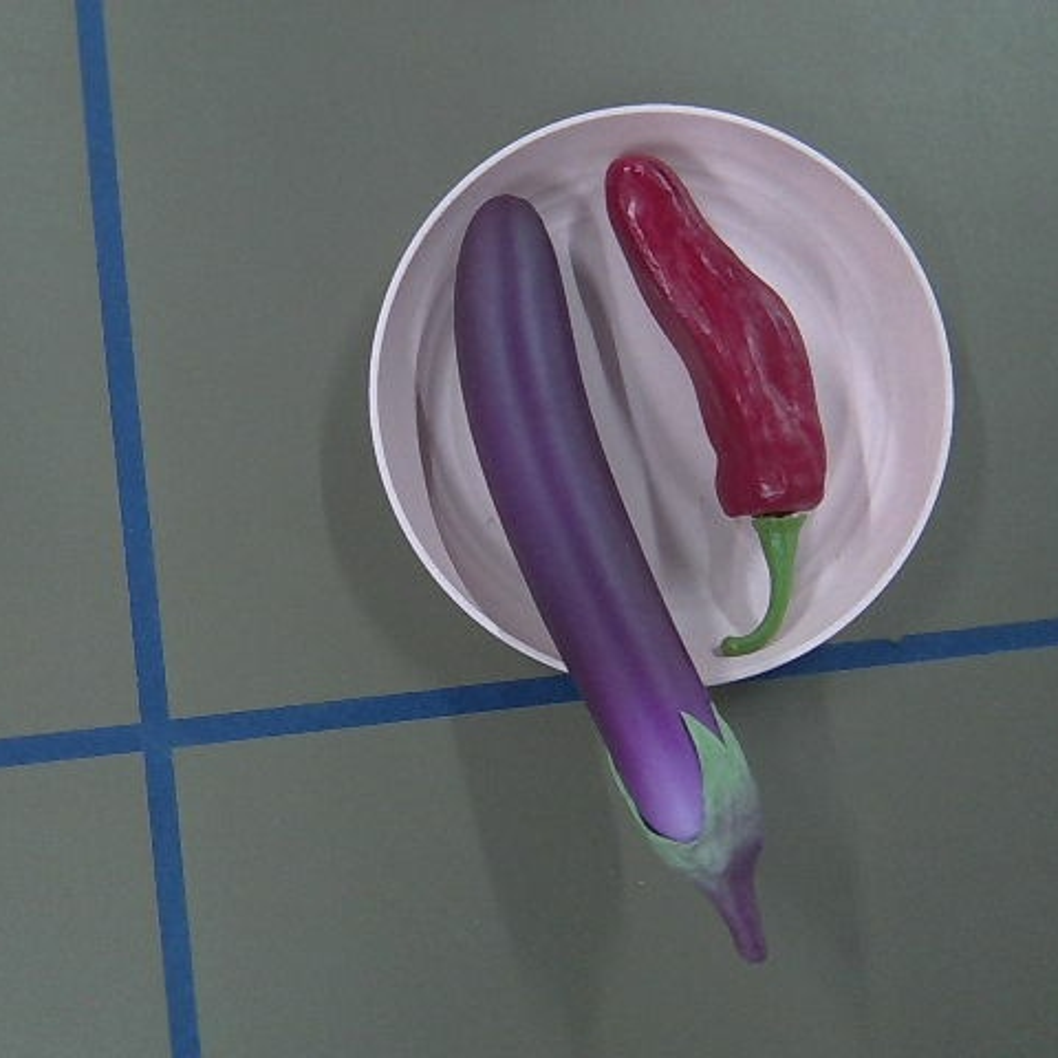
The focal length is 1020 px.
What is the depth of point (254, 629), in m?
0.369
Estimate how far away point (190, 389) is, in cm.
37.3
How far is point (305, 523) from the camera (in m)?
0.372
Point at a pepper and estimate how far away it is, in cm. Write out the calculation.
Pixel: (730, 325)
Opposite edges: (680, 180), (788, 596)
Size in the image = √((788 − 680)² + (596 − 180)²) = 430 px
True size ≈ 14.9 cm
Depth = focal length × true size ÷ size in the image = 1020 × 14.9 ÷ 430 = 35.3 cm
